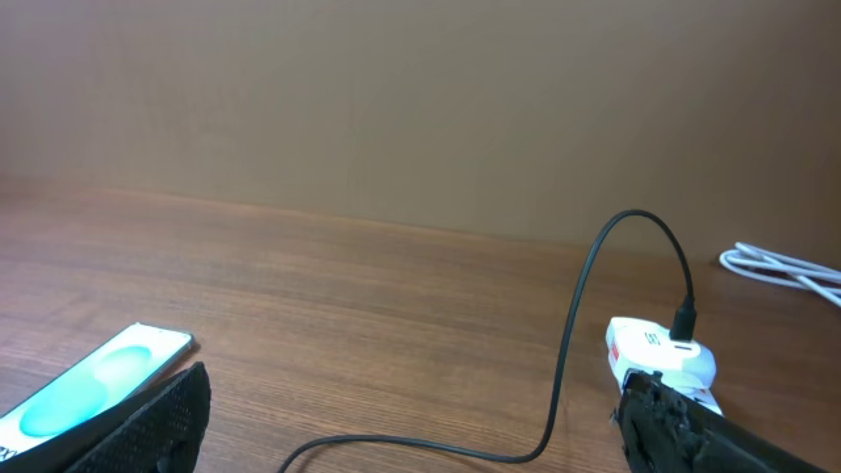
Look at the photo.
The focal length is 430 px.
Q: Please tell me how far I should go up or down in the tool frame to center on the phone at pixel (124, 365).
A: 16.3 cm down
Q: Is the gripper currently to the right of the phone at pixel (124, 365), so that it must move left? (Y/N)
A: Y
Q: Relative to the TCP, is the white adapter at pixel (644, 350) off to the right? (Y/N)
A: Y
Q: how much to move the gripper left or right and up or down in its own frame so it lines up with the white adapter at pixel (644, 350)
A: 17.1 cm right, 14.1 cm down
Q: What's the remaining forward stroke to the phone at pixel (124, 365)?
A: 18.9 cm
